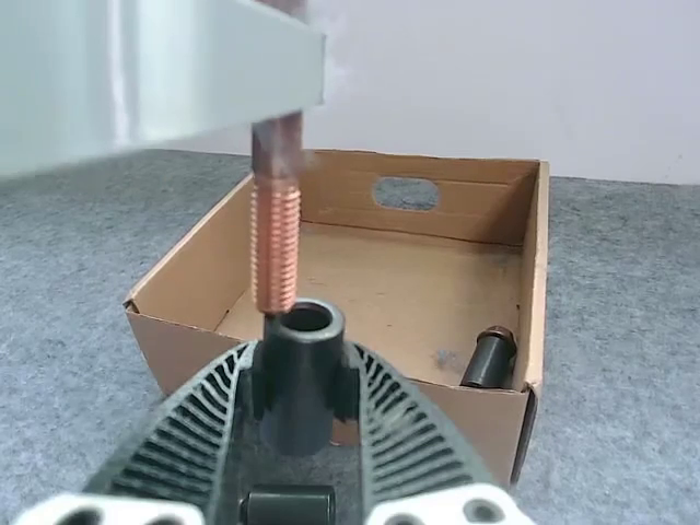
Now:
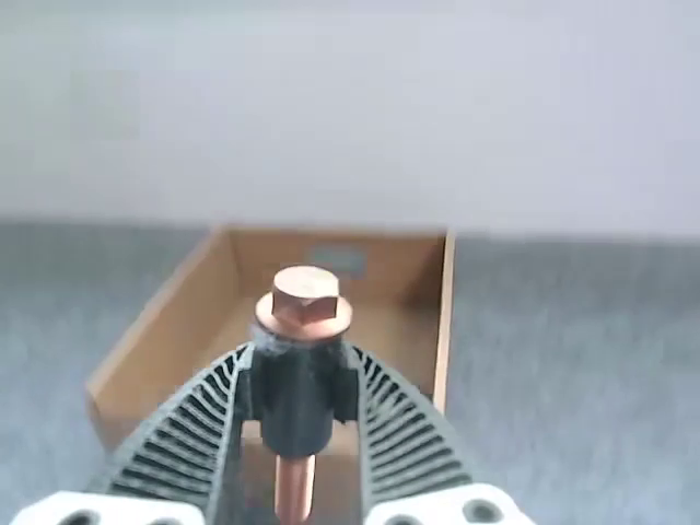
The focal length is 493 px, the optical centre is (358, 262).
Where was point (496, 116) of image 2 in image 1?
[608, 26]
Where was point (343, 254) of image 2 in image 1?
[418, 181]
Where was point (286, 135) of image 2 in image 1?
[357, 51]
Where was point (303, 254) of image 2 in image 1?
[372, 180]
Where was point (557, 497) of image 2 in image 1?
[666, 469]
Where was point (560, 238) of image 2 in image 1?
[671, 180]
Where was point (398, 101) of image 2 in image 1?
[490, 7]
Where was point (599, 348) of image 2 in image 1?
out of view
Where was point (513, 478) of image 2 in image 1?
[612, 443]
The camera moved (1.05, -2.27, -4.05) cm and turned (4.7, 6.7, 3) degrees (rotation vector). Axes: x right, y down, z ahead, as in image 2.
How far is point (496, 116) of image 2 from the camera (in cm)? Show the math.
In image 1: (608, 26)
Lens distortion: small
Without the rotation = (608, 26) rotated by (-4.7, -6.7, -3) degrees = (522, 74)
Shift in y = 74 - 116 = -42 px
Pixels from centre = 74 - 262 = -188 px
Depth = (focal length * move down - pixels from centre * move ahead) / shift = (493 * (-2.27) - (-188) * (-4.05)) / (-42) = (-1119.11 - 761.4) / (-42) = -1880.51 / (-42) = 44.8 cm
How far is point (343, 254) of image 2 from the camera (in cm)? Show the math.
In image 1: (418, 181)
Lens distortion: small
Without the rotation = (418, 181) rotated by (-4.7, -6.7, -3) degrees = (357, 221)
Shift in y = 221 - 254 = -33 px
Pixels from centre = 221 - 262 = -41 px
Depth = (focal length * move down - pixels from centre * move ahead) / shift = (493 * (-2.27) - (-41) * (-4.05)) / (-33) = (-1119.11 - 166.05) / (-33) = -1285.16 / (-33) = 38.9 cm
